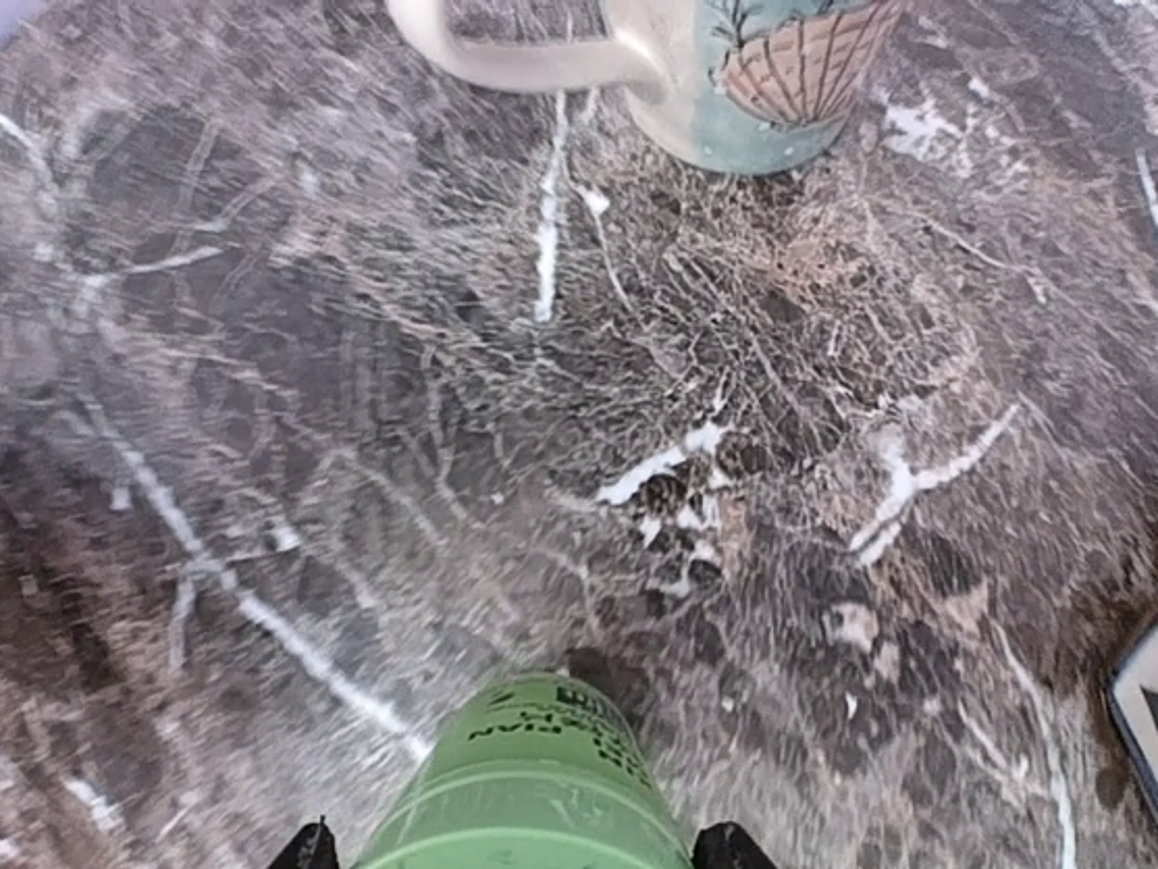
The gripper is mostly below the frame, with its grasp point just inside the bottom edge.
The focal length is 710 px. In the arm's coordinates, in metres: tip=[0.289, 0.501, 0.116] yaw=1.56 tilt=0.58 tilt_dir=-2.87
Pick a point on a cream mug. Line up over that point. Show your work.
Cream mug: pixel (737, 84)
Going straight down, the gripper lands at: (518, 861)
Offset right in the picture ≈ 0.045 m
Offset up in the picture ≈ 0.154 m
Picture right, in the arm's axes = (cos(yaw), sin(yaw)) = (cos(1.56), sin(1.56)) = (0.011, 1.000)
Picture up, in the arm's axes = (-sin(yaw), cos(yaw)) = (-1.000, 0.011)
Move = offset right × picture right + offset up × picture up = 0.045 × (0.011, 1.000) + 0.154 × (-1.000, 0.011) = (-0.154, 0.047) m
Target = tip + move = (0.289, 0.501) + (-0.154, 0.047) = (0.135, 0.548) m
Distance to move = √((-0.154)² + 0.047²) = 0.161 m
Already lined up (within 0.02 m)? 0.161 ≥ 0.02, so no
